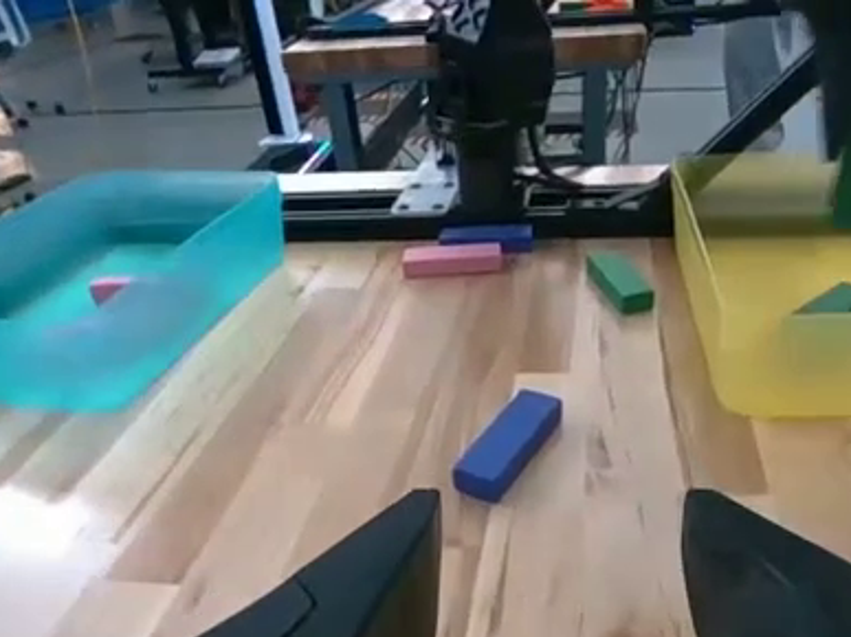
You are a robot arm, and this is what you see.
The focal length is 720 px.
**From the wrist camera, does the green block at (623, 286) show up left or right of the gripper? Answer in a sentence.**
In the photo, the green block at (623, 286) is found to the right of the gripper.

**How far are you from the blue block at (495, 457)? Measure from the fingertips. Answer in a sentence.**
The Euclidean distance from the gripper fingertips to the blue block at (495, 457) is 240 mm.

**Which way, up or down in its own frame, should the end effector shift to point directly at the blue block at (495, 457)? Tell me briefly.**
It's down.

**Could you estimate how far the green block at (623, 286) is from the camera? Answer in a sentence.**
The range from the camera to the green block at (623, 286) is 491 mm.

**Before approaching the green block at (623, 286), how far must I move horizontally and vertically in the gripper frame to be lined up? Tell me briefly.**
Go 70 mm right and 38 mm down.

